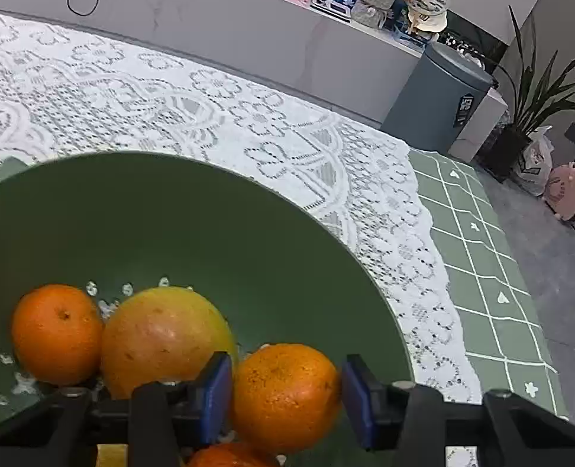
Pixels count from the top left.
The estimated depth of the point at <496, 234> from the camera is 47.0 centimetres.
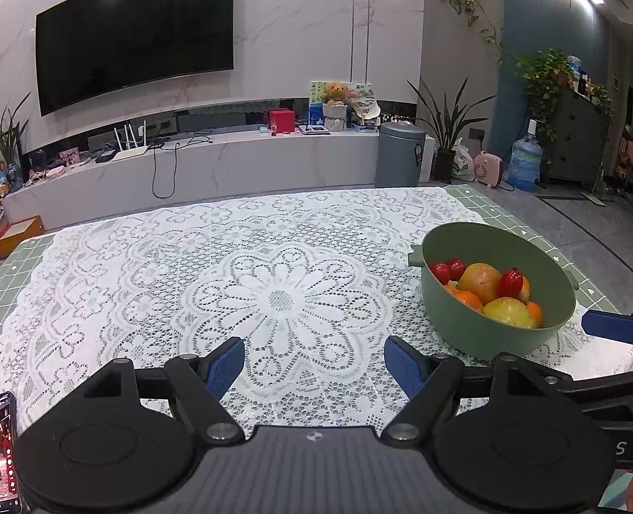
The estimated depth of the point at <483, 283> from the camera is 31.1 centimetres.
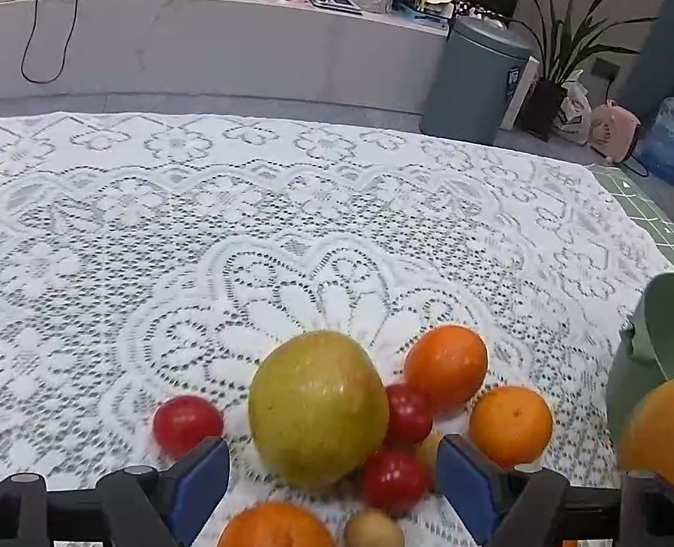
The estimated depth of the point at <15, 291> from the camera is 26.9 centimetres.
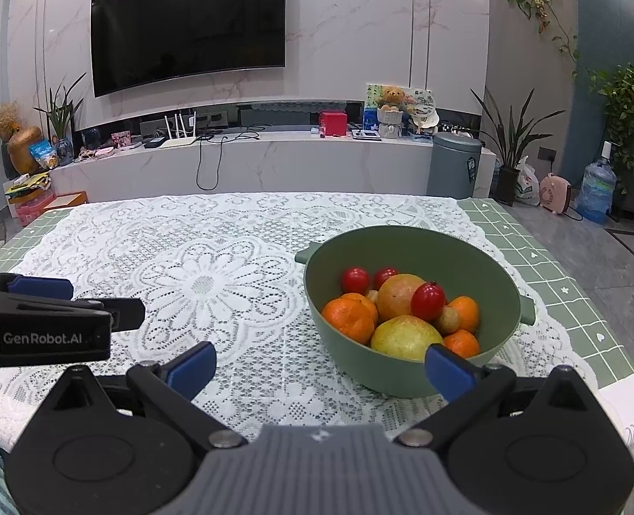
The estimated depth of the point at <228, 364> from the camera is 28.9 centimetres.
